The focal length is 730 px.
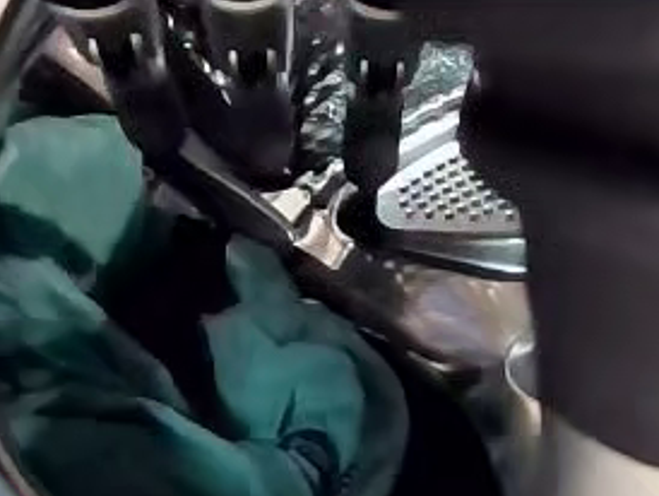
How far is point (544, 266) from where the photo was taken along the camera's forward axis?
53mm

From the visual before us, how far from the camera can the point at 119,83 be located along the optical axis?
121 mm

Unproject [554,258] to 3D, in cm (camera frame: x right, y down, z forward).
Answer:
(1.6, 0.1, 5.2)

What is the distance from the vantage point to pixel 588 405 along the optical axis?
0.179 ft

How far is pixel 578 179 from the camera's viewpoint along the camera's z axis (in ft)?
0.159

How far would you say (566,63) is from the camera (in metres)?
0.047

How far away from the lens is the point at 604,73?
1.80 inches

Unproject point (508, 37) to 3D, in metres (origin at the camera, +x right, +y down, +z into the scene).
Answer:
(0.012, -0.014, 0.049)

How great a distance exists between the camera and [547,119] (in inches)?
1.94

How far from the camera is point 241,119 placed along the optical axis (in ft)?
0.588

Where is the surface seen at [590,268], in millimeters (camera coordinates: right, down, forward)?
(18, 2, 51)

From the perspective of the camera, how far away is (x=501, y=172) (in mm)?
52
